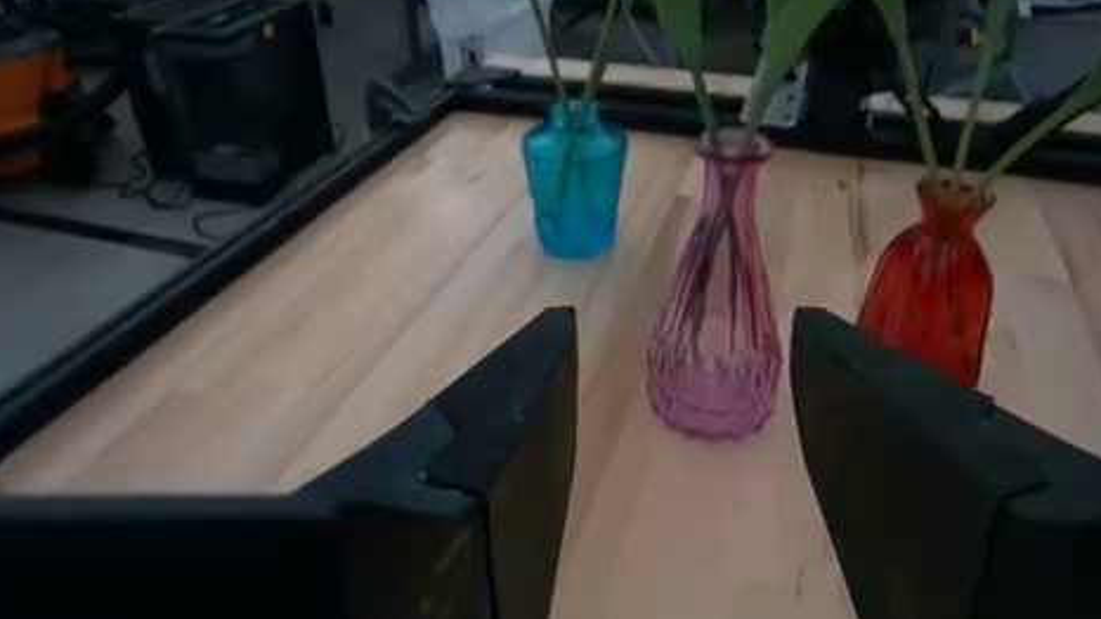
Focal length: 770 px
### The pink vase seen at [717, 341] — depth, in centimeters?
around 36.7 centimeters

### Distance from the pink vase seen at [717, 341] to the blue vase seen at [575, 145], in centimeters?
around 18.4 centimeters

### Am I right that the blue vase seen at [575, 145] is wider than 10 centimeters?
no

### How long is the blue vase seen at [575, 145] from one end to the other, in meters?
around 0.105 meters

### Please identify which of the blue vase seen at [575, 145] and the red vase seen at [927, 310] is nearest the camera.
the red vase

